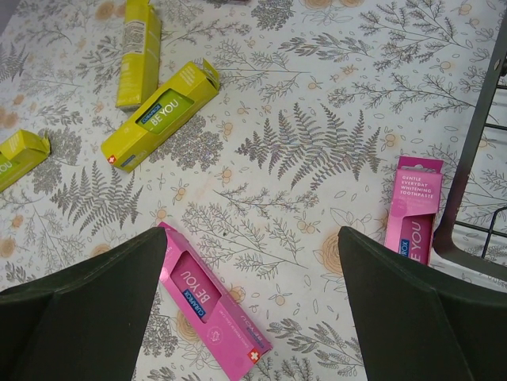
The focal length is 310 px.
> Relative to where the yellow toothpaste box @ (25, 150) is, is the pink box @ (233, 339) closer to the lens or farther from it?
Closer
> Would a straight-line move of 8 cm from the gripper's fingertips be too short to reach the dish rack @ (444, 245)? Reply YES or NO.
YES
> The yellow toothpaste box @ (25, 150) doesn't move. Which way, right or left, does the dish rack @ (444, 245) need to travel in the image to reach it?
Left
